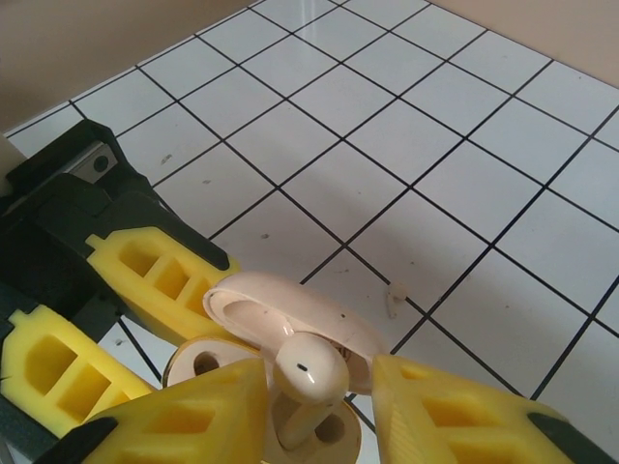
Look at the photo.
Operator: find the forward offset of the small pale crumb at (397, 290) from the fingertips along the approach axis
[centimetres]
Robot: Estimated 21.7 centimetres.
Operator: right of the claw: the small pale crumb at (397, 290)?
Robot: Yep
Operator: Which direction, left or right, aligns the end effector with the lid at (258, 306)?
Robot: My answer: left.
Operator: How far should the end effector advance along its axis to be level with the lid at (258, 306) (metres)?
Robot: 0.012 metres in the pointing direction.
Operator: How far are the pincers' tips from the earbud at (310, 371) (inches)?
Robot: Around 0.3 inches, I'd say.
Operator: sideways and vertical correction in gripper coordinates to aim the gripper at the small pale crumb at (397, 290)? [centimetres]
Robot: You'd move 7.6 centimetres to the right and 12.4 centimetres down.
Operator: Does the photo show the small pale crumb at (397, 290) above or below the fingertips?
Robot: The small pale crumb at (397, 290) appears above the fingertips in the photo.
